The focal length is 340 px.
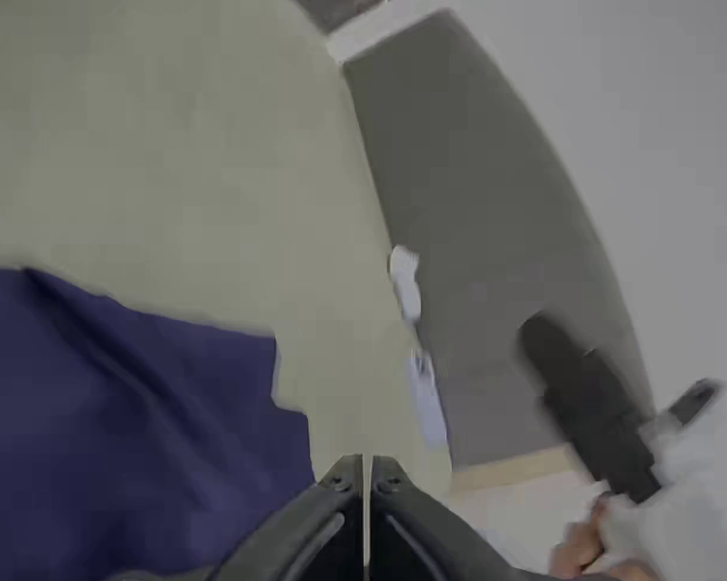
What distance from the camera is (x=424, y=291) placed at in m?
0.645

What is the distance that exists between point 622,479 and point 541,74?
958 mm

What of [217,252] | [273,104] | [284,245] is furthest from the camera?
[273,104]

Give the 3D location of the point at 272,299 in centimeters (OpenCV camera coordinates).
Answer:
(-9.0, 0.8, 32.5)

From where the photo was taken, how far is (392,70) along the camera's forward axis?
80.7 centimetres

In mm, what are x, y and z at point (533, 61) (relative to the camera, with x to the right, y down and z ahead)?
(463, -651, 728)

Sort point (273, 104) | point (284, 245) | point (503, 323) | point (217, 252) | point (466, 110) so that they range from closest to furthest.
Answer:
1. point (217, 252)
2. point (284, 245)
3. point (273, 104)
4. point (503, 323)
5. point (466, 110)

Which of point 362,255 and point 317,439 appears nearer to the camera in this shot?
point 317,439

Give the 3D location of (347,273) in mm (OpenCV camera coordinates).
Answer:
(-23, -24, 484)

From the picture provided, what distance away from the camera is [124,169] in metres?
0.213

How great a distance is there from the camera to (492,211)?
1.977 feet

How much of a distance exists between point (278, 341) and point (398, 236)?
45.0 centimetres

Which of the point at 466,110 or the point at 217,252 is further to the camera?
the point at 466,110

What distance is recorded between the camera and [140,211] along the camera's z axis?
0.219 m

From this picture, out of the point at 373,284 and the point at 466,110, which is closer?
the point at 373,284

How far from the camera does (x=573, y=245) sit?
1.708ft

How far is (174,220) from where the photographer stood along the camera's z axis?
247 mm

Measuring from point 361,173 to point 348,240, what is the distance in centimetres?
25.1

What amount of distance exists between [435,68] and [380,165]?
12.22 inches

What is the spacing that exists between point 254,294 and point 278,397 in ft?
0.318

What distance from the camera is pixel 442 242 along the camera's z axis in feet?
2.113

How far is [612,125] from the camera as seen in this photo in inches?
22.69

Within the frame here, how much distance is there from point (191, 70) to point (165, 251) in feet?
0.837
